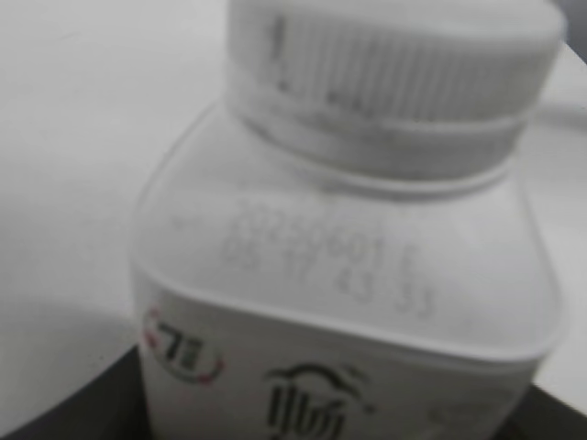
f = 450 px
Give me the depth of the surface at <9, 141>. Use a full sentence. The distance between the lens and the surface at <9, 141> is 21.0 centimeters.
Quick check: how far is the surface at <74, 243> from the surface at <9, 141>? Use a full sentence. The vector from the surface at <74, 243> to the surface at <9, 141> has a length of 7.3 centimeters.
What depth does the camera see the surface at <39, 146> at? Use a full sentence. The picture puts the surface at <39, 146> at a depth of 21.0 centimeters.
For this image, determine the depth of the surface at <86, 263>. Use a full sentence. The surface at <86, 263> has a depth from the camera of 17.1 centimeters.
